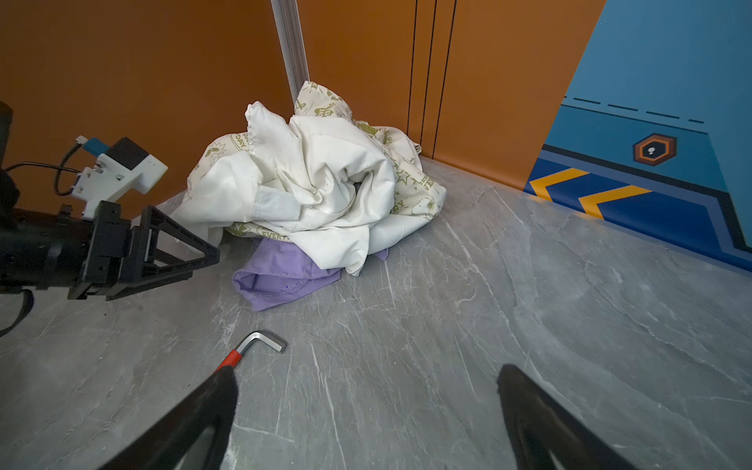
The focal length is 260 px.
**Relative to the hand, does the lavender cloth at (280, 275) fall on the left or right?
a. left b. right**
a.

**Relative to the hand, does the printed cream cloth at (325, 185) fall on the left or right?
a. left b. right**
a.

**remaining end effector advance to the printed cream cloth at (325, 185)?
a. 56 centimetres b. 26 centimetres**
b.

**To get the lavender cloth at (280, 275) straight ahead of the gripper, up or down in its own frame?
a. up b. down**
b.

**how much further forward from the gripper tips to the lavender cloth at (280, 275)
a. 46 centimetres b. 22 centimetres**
b.

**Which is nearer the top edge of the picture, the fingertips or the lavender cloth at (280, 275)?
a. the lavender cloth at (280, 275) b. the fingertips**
a.

